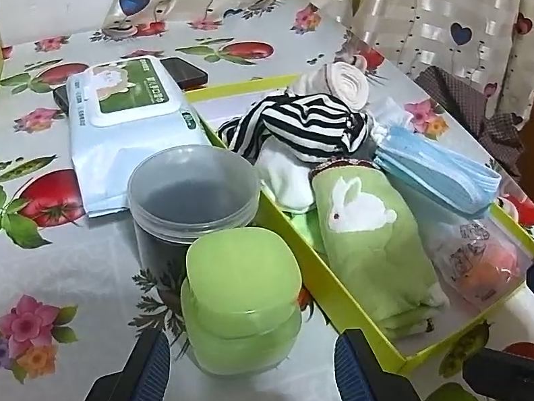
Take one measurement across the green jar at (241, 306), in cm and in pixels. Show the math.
Physical size ≈ 6.7 cm
Edge pixels: (240, 228), (242, 373)
Size in pixels = √((242 − 240)² + (373 − 228)²) = 145 px
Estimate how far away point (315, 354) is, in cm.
21.5
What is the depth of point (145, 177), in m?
0.218
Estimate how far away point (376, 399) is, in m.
0.085
